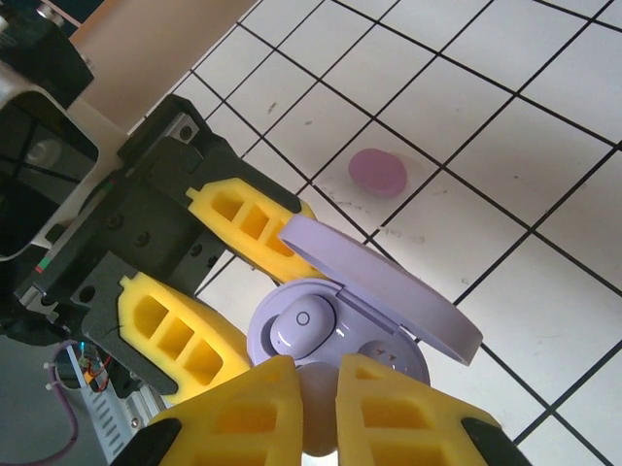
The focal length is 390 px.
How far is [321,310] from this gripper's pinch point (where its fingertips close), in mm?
23

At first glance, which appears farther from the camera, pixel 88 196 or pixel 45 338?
pixel 45 338

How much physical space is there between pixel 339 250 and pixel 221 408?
0.04 meters

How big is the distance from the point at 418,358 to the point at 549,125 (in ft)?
1.09

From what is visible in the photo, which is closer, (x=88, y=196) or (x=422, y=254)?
(x=88, y=196)

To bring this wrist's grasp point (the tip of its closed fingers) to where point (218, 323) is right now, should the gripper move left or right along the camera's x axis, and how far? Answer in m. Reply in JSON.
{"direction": "left", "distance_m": 0.034}

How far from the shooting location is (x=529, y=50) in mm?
381

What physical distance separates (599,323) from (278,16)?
1.744 feet

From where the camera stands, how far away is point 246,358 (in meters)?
0.12

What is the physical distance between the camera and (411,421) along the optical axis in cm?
7.1

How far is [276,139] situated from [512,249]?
0.29 meters

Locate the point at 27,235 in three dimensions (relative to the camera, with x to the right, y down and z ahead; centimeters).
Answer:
(-7.9, 0.0, 10.6)

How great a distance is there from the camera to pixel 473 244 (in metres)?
0.34

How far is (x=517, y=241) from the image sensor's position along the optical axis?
327mm

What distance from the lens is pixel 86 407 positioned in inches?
17.35

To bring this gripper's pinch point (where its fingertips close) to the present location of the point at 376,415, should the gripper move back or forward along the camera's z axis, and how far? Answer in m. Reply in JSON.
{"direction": "back", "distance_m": 0.022}

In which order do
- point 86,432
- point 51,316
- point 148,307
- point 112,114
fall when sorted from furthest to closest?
point 112,114, point 86,432, point 51,316, point 148,307

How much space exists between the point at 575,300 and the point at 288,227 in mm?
293

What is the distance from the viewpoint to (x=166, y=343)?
12.0 cm

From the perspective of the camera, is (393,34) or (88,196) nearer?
(88,196)

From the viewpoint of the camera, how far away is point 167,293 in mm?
124

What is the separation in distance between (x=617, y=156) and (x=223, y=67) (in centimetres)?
48.5

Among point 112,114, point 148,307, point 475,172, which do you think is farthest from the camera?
point 112,114

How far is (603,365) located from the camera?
27.6cm

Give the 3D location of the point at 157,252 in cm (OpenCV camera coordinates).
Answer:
(-6.3, 0.6, 15.7)

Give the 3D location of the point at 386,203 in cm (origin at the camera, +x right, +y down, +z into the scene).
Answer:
(7.6, -3.4, 38.5)

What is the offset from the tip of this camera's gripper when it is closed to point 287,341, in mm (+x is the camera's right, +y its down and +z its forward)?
(-9, -4, 18)
